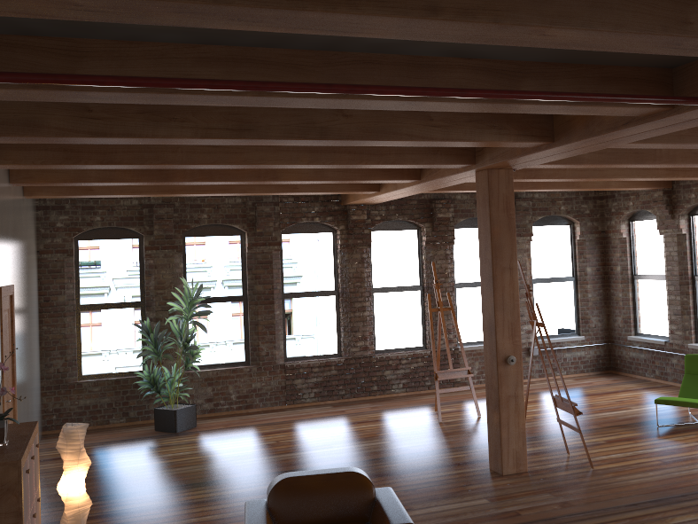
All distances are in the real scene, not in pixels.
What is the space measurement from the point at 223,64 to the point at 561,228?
10671 mm

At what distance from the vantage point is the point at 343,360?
1244cm

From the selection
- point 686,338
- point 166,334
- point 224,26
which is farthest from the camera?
point 686,338

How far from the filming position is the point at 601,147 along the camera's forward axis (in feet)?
21.4

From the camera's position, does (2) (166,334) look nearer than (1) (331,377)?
Yes

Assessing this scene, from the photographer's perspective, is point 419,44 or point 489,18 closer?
point 489,18

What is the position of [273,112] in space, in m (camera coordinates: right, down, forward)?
(-0.55, -1.09, 5.73)

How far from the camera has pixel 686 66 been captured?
4901mm

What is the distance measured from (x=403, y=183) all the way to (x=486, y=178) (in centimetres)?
203

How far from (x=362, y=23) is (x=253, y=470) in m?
6.59

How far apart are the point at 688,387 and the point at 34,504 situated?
800 centimetres

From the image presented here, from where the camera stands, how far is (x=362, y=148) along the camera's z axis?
7.47 meters

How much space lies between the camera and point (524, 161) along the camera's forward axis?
7.37 m

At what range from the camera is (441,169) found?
865 centimetres

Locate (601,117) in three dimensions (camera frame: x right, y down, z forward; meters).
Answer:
(1.90, -1.09, 5.80)

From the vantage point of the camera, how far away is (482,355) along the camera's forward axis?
1316cm

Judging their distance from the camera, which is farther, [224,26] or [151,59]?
[151,59]

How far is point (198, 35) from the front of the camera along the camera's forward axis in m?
3.97

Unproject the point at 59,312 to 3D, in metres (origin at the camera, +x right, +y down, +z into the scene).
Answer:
(-4.04, 0.70, 11.25)

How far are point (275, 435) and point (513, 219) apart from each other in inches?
174

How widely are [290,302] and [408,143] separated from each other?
6561 mm

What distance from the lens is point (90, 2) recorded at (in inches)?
104

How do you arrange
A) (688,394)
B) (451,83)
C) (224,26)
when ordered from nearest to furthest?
1. (224,26)
2. (451,83)
3. (688,394)
